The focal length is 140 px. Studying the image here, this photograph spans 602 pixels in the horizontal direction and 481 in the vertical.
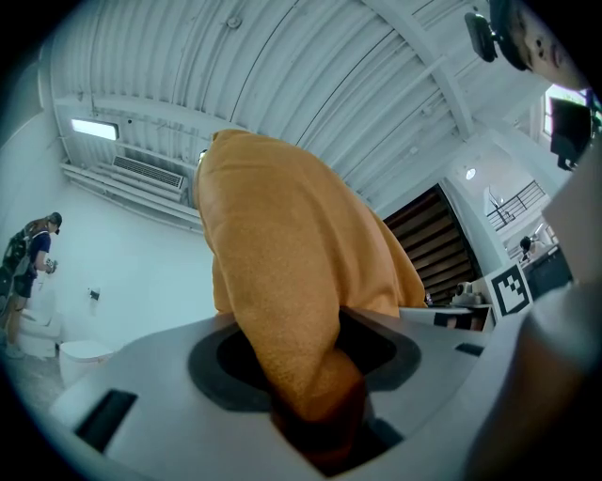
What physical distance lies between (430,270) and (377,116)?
2711mm

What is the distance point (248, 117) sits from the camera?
1103 millimetres

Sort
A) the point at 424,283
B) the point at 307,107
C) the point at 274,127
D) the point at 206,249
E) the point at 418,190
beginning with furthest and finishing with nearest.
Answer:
the point at 424,283, the point at 206,249, the point at 418,190, the point at 274,127, the point at 307,107

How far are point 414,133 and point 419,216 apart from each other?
122.7cm

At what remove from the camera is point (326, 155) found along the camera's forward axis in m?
1.470

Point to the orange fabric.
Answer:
[282, 310]

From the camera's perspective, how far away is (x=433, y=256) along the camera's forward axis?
2.021 m

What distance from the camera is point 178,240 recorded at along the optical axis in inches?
69.34

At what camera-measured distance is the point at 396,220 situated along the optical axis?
6.544ft

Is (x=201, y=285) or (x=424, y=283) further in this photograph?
(x=424, y=283)

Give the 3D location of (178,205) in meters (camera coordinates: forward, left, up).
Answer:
(1.566, 1.733, 0.457)

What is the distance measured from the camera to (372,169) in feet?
5.248

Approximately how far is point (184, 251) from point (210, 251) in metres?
0.388

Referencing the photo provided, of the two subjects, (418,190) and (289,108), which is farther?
(418,190)

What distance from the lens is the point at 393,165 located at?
1.517 meters

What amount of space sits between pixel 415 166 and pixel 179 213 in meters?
3.285

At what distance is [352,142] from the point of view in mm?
1327

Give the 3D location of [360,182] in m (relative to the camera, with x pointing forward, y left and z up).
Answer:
(1.773, -0.767, 0.750)
